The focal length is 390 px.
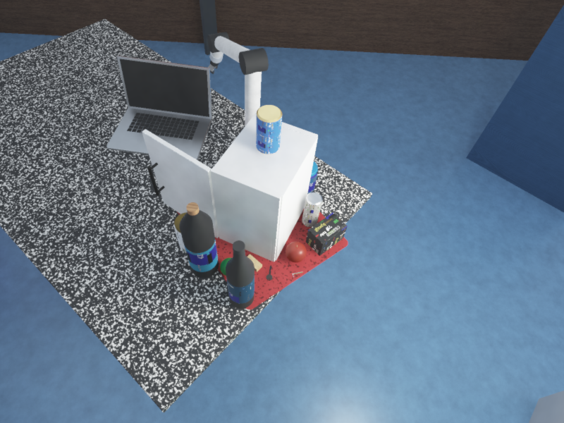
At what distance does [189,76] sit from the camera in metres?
1.494

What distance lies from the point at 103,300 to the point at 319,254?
67.0 cm

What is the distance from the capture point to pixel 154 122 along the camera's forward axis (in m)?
1.580

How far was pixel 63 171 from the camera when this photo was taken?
141.9cm

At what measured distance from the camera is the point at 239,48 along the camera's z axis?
1.221 m

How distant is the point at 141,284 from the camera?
3.877ft

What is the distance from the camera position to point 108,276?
3.908 ft

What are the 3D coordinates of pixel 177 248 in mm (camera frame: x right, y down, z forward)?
(-340, 120, 1262)

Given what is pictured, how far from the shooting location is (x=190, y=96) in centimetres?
155.4

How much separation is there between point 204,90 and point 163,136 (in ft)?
0.796

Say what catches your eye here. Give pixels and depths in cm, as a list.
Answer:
- bottle (199, 241): 103.2 cm
- can (311, 209): 125.2 cm

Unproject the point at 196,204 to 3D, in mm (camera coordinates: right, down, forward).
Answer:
(-217, -17, 983)

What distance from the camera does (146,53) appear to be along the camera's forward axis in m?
1.876

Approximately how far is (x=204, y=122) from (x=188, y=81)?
0.559 ft

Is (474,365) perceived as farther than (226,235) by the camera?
Yes

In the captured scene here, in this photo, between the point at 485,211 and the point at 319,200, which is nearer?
the point at 319,200

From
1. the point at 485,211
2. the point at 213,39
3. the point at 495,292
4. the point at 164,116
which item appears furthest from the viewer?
the point at 485,211

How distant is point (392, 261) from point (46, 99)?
77.03 inches
